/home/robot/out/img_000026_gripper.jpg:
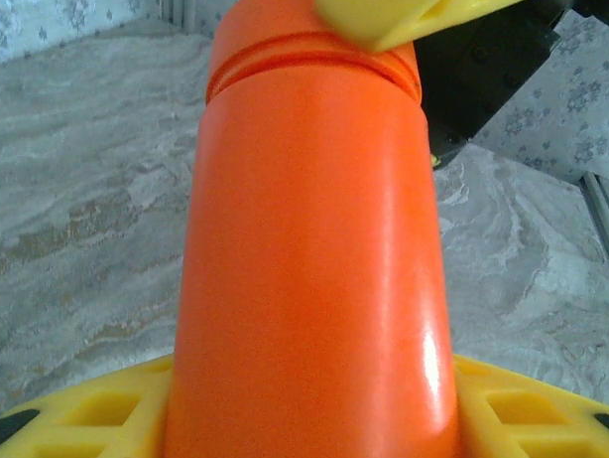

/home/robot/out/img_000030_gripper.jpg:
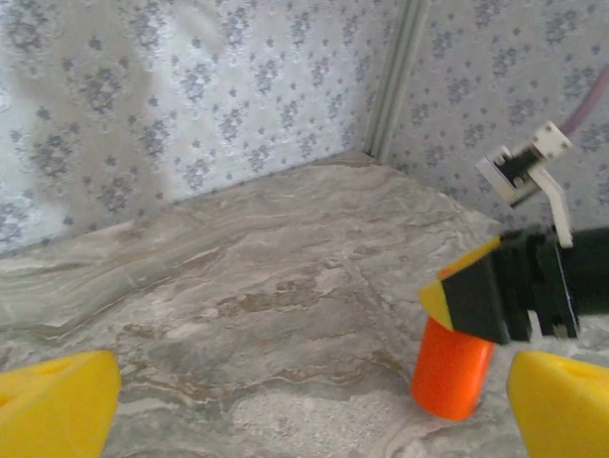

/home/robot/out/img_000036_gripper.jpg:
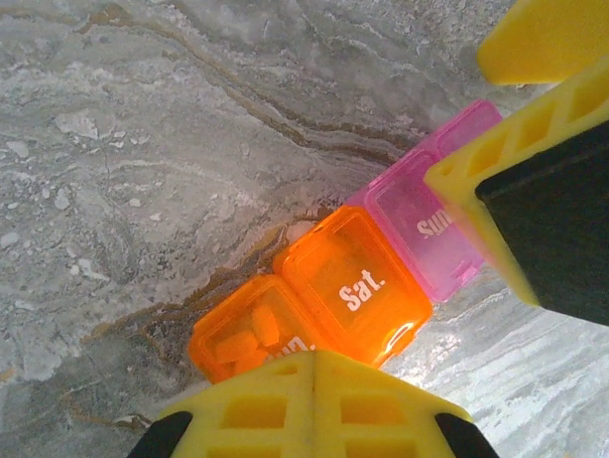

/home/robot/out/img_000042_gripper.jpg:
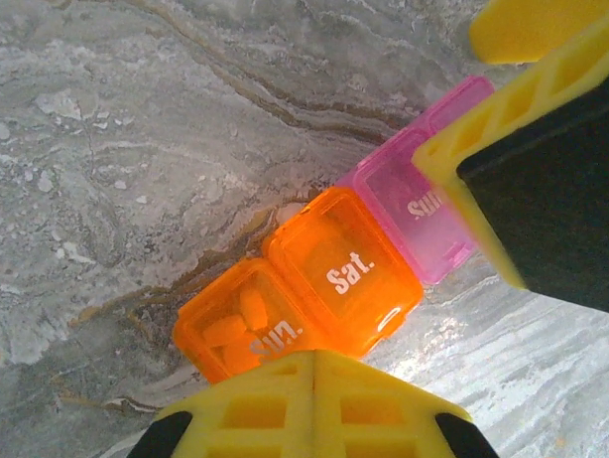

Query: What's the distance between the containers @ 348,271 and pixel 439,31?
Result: 9.9 centimetres.
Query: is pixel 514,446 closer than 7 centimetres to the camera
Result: No.
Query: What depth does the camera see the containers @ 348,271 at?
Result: 10.0 centimetres.
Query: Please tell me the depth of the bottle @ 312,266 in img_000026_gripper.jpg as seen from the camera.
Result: 5.7 centimetres.
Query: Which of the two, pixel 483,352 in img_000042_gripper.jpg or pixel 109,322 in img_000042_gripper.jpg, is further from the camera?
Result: Pixel 483,352 in img_000042_gripper.jpg.
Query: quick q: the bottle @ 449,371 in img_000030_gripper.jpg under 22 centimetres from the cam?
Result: No.
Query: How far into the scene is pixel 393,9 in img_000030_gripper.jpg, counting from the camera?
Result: 69.4 centimetres.
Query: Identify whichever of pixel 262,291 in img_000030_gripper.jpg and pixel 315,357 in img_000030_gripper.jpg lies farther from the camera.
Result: Pixel 262,291 in img_000030_gripper.jpg.
